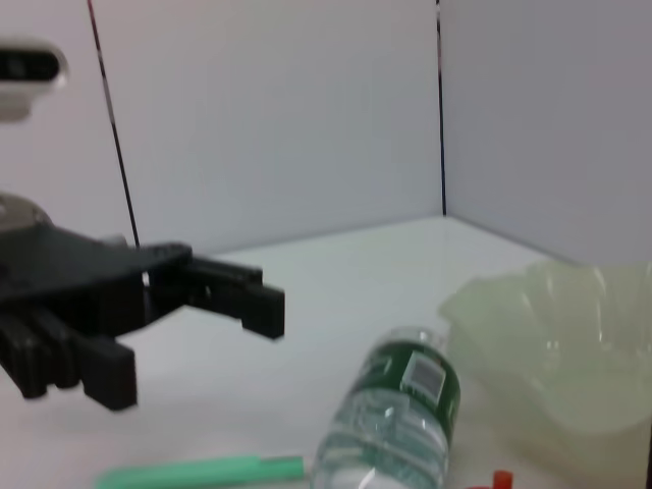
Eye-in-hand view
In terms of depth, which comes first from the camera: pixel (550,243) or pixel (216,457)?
Pixel (216,457)

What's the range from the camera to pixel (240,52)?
70.1 centimeters

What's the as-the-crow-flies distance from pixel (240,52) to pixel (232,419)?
44.8 centimeters

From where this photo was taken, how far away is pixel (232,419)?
40.3 centimeters

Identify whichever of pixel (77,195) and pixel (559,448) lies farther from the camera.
Pixel (77,195)

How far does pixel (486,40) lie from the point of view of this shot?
68.1 centimeters

